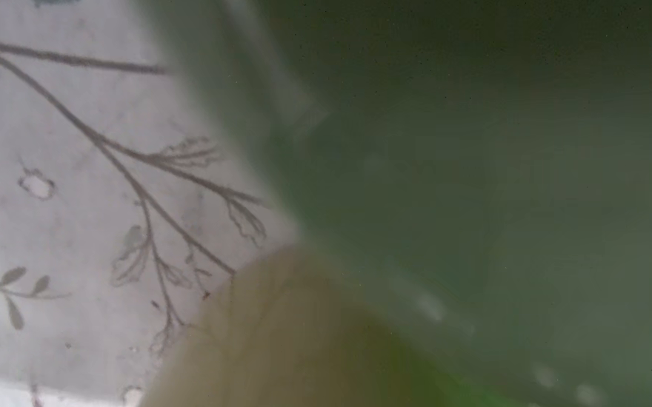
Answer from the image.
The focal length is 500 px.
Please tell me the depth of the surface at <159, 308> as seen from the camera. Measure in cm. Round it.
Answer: Roughly 11 centimeters from the viewpoint.
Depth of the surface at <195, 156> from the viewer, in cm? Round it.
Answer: I'd estimate 10 centimeters.
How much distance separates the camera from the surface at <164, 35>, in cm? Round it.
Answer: I'd estimate 10 centimeters.
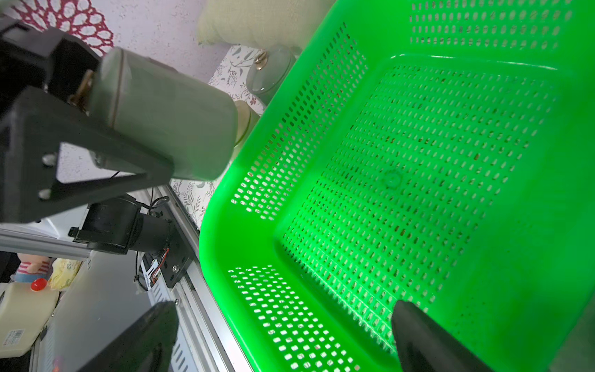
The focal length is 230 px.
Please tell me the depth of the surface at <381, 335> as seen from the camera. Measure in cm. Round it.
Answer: Roughly 22 centimeters from the viewpoint.
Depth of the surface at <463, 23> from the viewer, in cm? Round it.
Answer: I'd estimate 25 centimeters.
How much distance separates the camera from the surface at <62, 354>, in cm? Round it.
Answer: I'd estimate 52 centimeters.
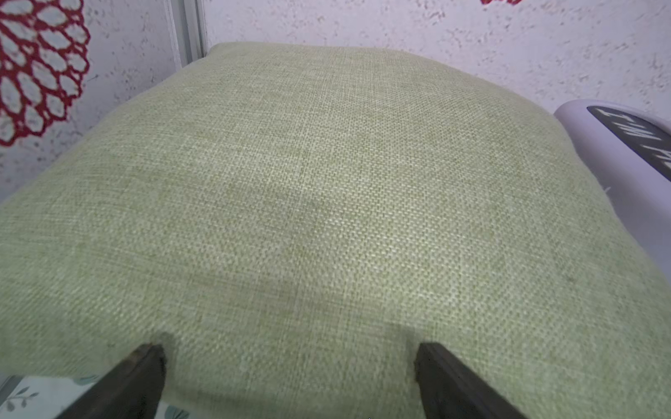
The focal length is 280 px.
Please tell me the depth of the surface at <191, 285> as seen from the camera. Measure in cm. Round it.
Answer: Roughly 10 centimeters from the viewpoint.
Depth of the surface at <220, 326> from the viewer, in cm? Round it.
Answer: I'd estimate 9 centimeters.
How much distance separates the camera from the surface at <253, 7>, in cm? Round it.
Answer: I'd estimate 35 centimeters.
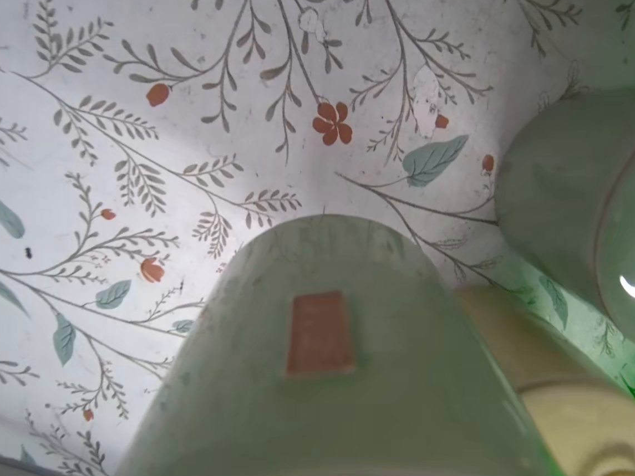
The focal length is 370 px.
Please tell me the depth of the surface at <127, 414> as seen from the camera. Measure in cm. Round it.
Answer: Roughly 23 centimeters from the viewpoint.
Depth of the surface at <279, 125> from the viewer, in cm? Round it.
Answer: I'd estimate 18 centimeters.
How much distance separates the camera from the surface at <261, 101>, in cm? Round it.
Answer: I'd estimate 18 centimeters.
